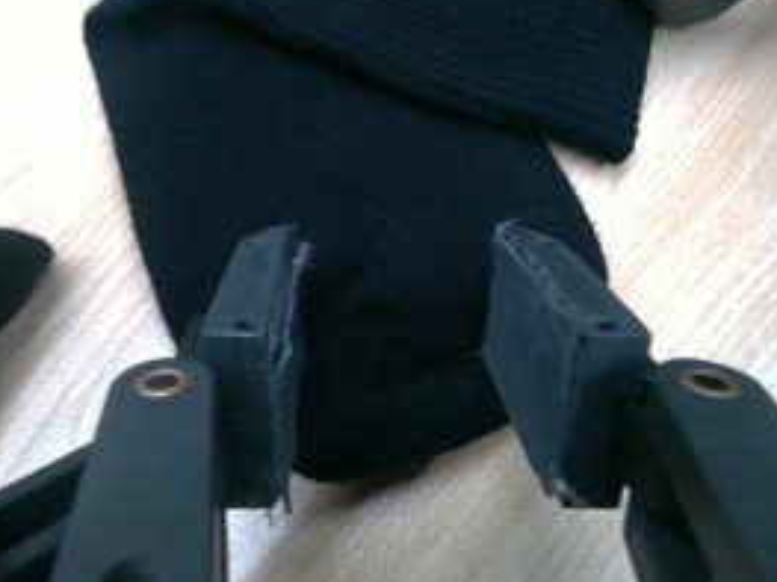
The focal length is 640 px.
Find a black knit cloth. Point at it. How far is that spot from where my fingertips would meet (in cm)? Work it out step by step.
Where the fingertips would meet: at (382, 285), depth ≈ 11.4 cm
Black knit cloth: at (356, 39), depth ≈ 13.7 cm
Ahead = object depth − fingertip depth = 13.7 − 11.4 = 2.3 cm
Right of the fingertips ≈ -0.4 cm
Down from the fingertips ≈ -5.1 cm
Straight-line distance = √(ahead² + right² + down²) = √(2.3² + (-0.4)² + (-5.1)²) = 5.6 cm
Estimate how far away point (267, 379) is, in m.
0.071
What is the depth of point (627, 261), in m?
0.123
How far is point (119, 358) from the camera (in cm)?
11.9
